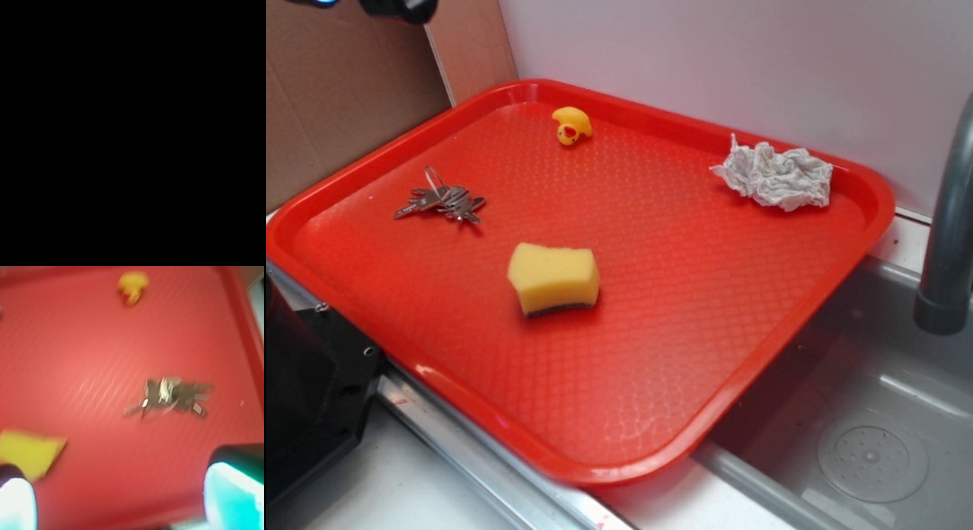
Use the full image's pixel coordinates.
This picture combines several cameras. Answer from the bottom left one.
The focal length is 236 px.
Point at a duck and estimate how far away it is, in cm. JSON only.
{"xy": [133, 287], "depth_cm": 25.7}
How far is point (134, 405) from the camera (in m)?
0.248
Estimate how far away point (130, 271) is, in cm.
27.3
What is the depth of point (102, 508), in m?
0.229
